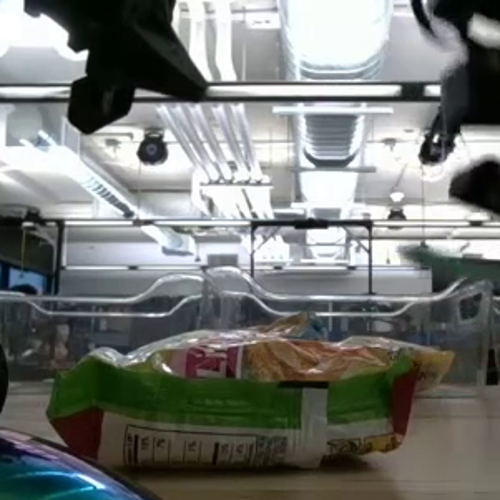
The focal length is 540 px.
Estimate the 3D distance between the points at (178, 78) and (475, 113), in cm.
24.1
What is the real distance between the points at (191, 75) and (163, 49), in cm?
2.6
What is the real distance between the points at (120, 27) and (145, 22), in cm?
2.7
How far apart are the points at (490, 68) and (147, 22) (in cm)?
26.8
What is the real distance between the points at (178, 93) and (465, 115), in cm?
22.9
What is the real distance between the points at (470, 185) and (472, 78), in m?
0.096
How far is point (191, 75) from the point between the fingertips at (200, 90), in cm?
1.4
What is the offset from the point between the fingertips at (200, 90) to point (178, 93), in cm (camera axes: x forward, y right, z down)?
-0.1, -1.7, 0.3
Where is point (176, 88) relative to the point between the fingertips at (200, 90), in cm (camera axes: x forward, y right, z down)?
-0.4, -1.7, 0.0
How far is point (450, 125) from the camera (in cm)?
32.7
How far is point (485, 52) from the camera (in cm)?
27.5
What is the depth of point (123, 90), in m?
0.492
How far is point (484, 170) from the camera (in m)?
0.379
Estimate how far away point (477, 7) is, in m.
0.322
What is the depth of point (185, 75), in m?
0.410
